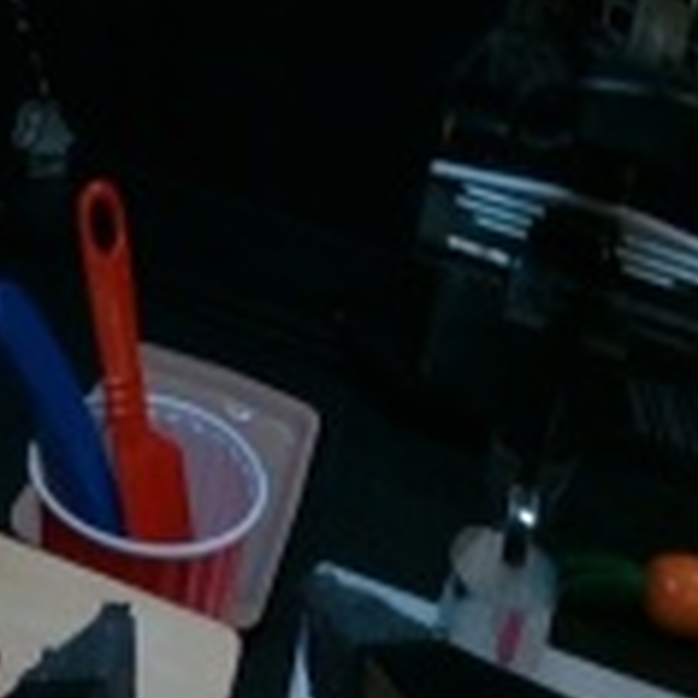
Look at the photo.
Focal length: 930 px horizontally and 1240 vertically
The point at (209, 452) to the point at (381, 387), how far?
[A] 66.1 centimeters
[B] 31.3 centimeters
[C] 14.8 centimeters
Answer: B
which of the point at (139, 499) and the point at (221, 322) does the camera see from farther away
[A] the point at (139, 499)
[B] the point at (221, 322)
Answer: B
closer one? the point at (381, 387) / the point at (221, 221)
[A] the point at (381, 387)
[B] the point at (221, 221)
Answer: A
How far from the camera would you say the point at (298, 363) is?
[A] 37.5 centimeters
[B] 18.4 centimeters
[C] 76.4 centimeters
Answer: C
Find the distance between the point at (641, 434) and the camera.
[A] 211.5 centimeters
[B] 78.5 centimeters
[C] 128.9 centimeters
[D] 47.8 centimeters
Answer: B
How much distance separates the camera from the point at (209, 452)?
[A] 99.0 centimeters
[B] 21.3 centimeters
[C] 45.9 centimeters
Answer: C
